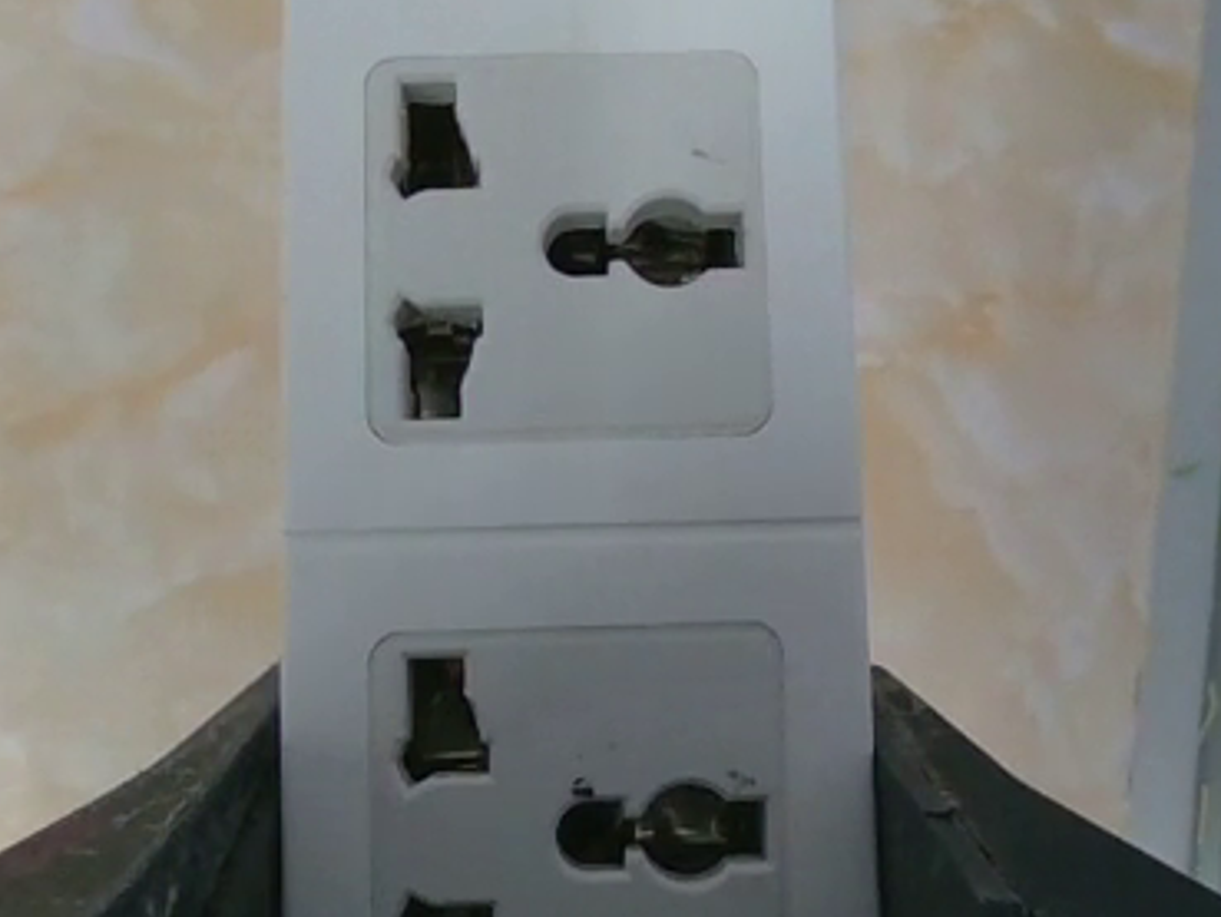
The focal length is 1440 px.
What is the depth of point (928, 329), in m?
0.265
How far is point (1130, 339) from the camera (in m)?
0.271
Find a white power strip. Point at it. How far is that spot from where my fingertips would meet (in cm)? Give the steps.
Where the fingertips would meet: pixel (598, 681), depth ≈ 14.9 cm
White power strip: pixel (580, 855), depth ≈ 11.5 cm
Ahead = object depth − fingertip depth = 11.5 − 14.9 = -3.4 cm
Right of the fingertips ≈ -0.1 cm
Down from the fingertips ≈ 0.9 cm
Total distance = √(ahead² + right² + down²) = √((-3.4)² + (-0.1)² + 0.9²) = 3.5 cm
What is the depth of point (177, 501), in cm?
24.3
